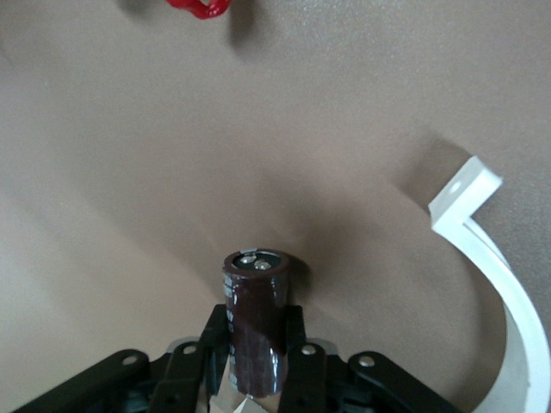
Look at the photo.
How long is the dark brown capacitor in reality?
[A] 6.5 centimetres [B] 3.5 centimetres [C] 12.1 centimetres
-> [A] 6.5 centimetres
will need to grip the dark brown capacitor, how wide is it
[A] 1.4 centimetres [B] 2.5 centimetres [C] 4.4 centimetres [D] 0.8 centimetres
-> [B] 2.5 centimetres
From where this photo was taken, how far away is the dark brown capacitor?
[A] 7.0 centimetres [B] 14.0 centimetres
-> [B] 14.0 centimetres
